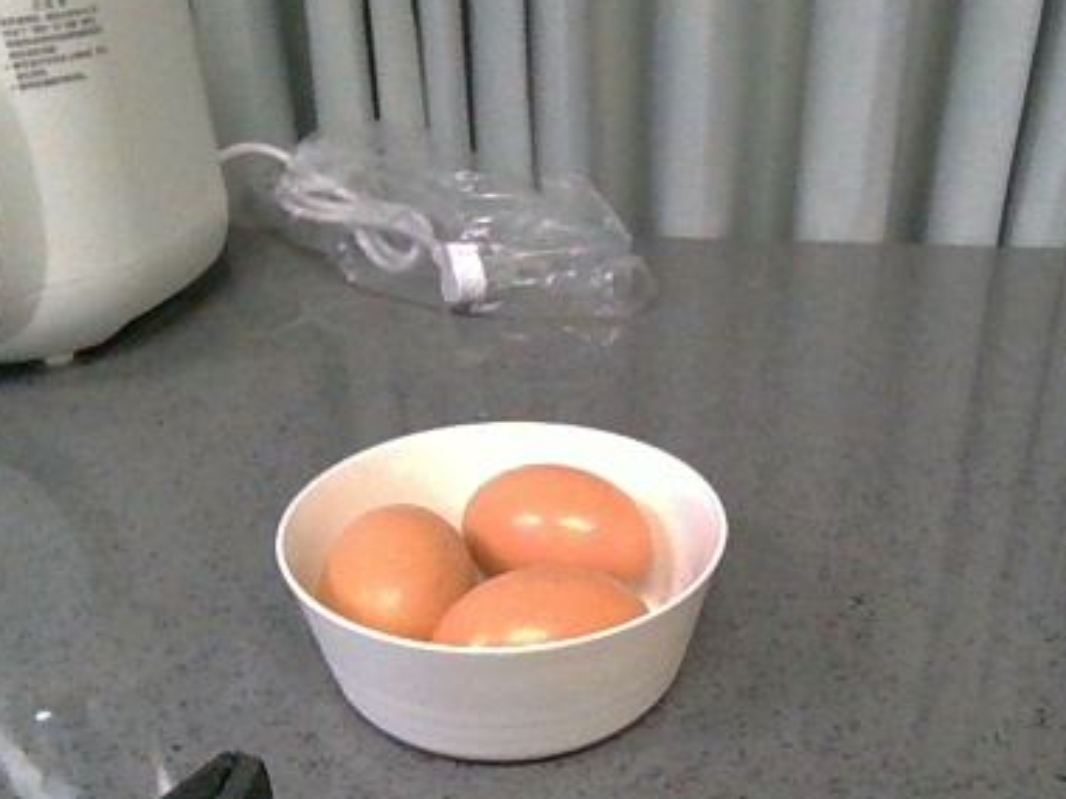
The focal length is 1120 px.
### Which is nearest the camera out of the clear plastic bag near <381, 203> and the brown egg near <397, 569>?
the brown egg

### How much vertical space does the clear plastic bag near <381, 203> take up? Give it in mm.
roughly 58 mm

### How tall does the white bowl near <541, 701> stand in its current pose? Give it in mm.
roughly 46 mm

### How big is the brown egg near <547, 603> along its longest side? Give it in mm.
roughly 47 mm

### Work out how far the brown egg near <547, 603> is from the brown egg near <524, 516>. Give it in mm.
roughly 54 mm

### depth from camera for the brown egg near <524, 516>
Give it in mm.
roughly 322 mm

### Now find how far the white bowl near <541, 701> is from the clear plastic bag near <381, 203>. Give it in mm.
roughly 431 mm

